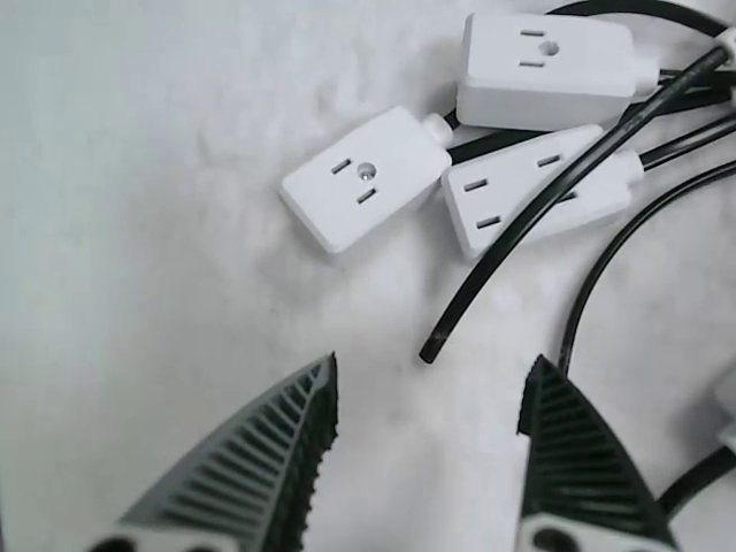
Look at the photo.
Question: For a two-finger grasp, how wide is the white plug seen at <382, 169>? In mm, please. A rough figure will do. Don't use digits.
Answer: twenty-five millimetres

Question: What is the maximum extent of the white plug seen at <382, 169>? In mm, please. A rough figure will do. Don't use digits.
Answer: forty-nine millimetres

